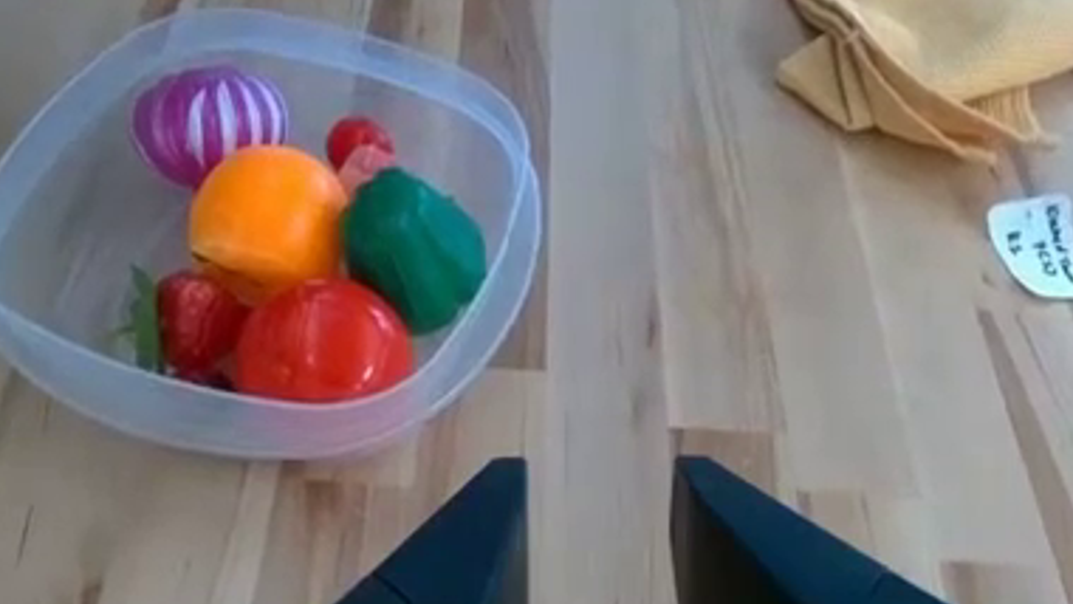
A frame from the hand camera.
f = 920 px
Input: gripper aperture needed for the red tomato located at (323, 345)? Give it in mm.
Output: A grasp on the red tomato located at (323, 345) requires a jaw opening of about 52 millimetres.
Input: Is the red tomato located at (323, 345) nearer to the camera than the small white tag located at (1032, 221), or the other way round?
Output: Of the small white tag located at (1032, 221) and the red tomato located at (323, 345), nearest the camera position is the red tomato.
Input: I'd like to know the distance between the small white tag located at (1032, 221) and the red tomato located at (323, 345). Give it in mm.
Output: Measured point to point, the small white tag located at (1032, 221) and the red tomato located at (323, 345) are 322 millimetres apart.
